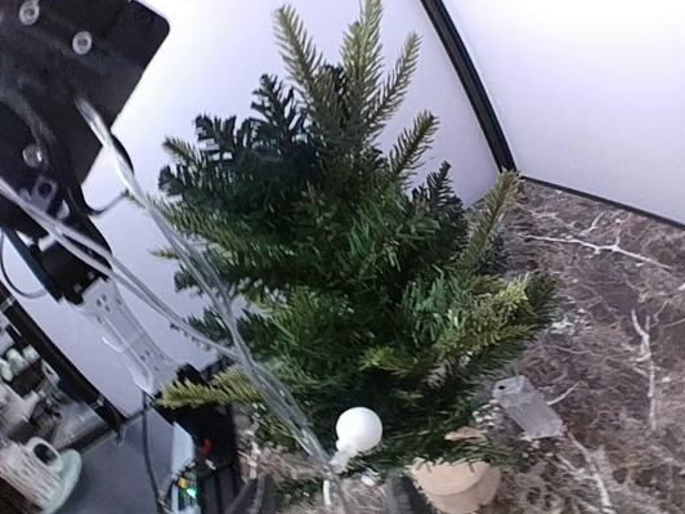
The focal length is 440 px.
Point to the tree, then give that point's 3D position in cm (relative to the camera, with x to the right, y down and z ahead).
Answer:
(354,272), at (0.7, 0.9, 24.3)

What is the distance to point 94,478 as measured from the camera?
2.303 ft

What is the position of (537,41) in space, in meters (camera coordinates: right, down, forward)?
(0.315, -0.347, 0.607)

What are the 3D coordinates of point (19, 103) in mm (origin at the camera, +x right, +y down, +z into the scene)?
(-93, -46, 99)

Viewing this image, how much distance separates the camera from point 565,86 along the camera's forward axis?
0.61 metres

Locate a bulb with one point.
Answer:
[358, 429]

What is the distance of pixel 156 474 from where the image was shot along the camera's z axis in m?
0.63

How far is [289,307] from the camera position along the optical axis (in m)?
0.23

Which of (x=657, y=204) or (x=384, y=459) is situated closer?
(x=384, y=459)

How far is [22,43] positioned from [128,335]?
483 mm

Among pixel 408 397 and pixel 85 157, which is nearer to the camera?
pixel 85 157

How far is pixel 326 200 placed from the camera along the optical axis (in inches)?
8.42

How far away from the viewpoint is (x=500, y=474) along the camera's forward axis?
0.38 m

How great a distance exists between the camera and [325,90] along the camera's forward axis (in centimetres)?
21.0

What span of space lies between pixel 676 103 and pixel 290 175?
0.53 meters

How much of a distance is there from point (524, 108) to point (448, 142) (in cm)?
18.0

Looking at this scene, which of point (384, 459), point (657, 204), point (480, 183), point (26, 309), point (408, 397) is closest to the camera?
point (384, 459)

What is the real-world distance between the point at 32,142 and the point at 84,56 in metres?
0.03

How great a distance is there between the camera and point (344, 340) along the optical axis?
22.9cm
